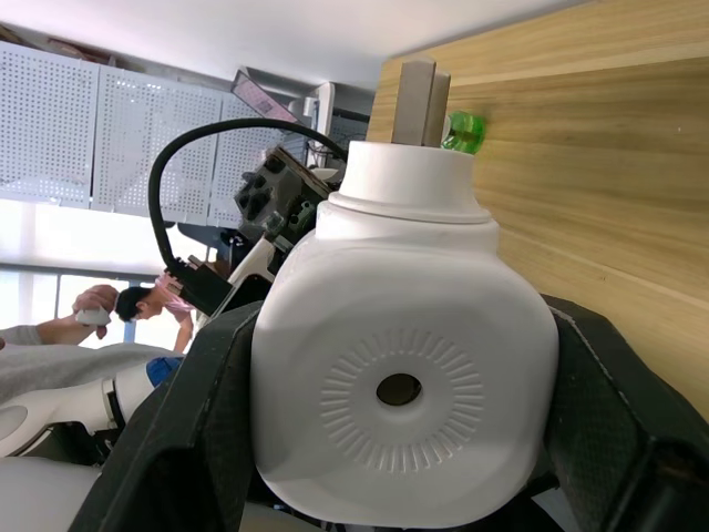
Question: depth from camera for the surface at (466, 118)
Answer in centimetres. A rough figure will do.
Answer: approx. 44 cm

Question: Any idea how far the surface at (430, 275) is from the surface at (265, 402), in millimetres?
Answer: approx. 37 mm

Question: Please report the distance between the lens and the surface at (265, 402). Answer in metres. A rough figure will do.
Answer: approx. 0.08 m

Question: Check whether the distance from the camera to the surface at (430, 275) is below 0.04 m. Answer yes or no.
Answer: no

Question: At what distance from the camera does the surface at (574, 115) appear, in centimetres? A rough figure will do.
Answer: approx. 33 cm

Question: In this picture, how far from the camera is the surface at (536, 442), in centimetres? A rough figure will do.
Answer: approx. 8 cm

